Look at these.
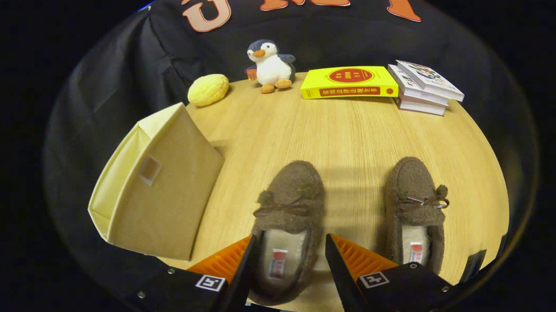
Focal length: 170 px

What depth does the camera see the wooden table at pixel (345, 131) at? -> 33.5 cm
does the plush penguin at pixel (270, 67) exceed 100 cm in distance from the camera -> No
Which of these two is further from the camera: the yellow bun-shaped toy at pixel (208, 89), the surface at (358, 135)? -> The yellow bun-shaped toy at pixel (208, 89)
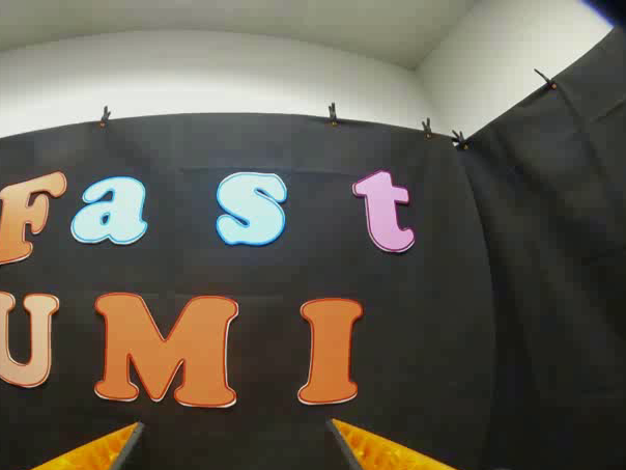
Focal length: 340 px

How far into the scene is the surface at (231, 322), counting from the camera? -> 74.1 cm
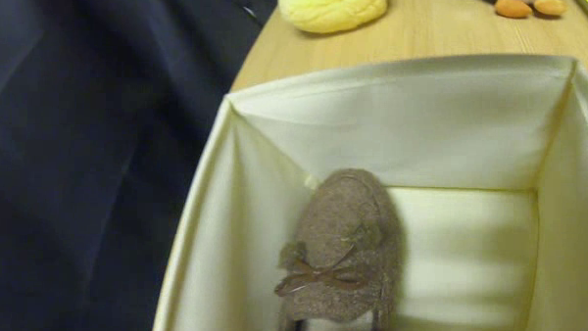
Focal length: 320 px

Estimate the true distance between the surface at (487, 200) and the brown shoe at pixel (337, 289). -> 14.8 cm
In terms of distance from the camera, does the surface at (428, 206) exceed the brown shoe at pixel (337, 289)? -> Yes
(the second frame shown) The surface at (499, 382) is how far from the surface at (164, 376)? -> 95.5 cm
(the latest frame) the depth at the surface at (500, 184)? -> 21.9 cm
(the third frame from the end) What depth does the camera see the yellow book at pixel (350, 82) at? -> 37.7 cm
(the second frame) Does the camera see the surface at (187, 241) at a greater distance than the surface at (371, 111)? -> No
